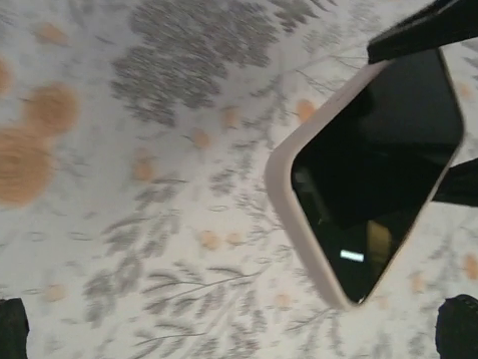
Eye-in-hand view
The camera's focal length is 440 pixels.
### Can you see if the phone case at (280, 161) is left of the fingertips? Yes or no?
no

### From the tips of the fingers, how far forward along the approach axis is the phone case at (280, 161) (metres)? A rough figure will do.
0.07

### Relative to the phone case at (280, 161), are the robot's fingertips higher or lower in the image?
lower

